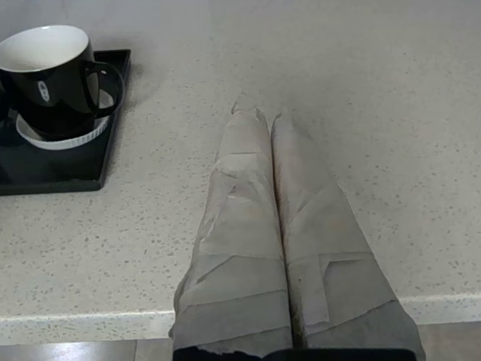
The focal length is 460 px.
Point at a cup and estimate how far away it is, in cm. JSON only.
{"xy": [41, 58], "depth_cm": 43.6}
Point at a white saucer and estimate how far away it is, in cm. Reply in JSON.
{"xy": [69, 143], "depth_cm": 44.2}
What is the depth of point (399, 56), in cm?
55.3
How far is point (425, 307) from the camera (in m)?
0.328
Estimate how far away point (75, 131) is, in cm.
44.4
